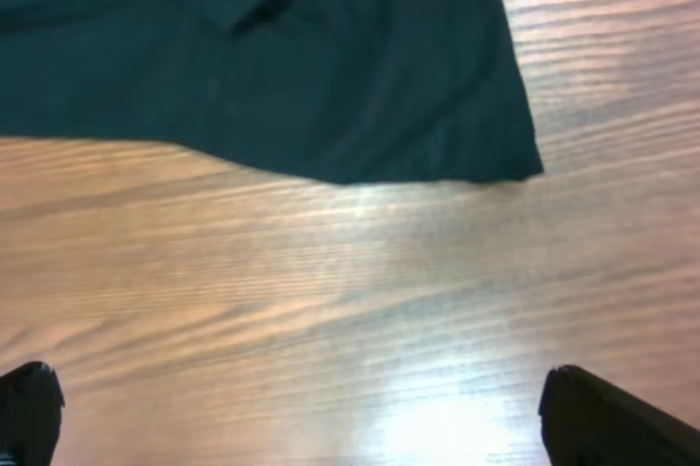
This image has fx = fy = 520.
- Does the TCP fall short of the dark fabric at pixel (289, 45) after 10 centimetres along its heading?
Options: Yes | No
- Yes
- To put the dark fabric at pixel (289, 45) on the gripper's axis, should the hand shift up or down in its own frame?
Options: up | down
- up
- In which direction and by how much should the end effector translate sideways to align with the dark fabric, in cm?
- left: 0.8 centimetres
